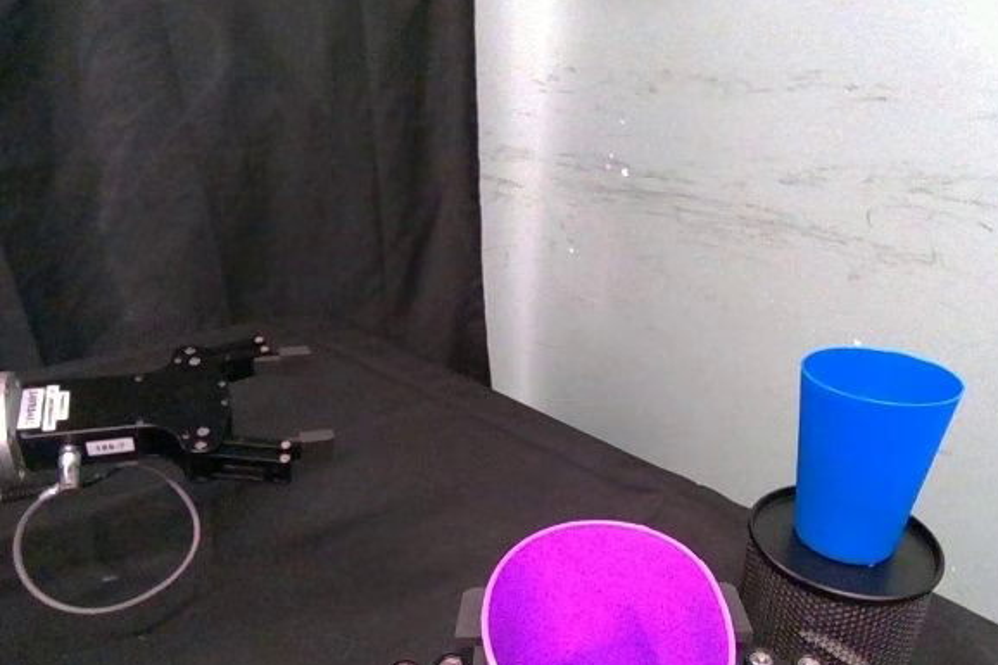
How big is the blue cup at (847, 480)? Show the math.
Physical span: about 9.9 cm
Edge pixels: (823, 554), (891, 351)
Span in the image = sqrt((891 - 823)^2 + (554 - 351)^2) = 214 px
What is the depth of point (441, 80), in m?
0.909
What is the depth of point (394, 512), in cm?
49.0
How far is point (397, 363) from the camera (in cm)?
73.8
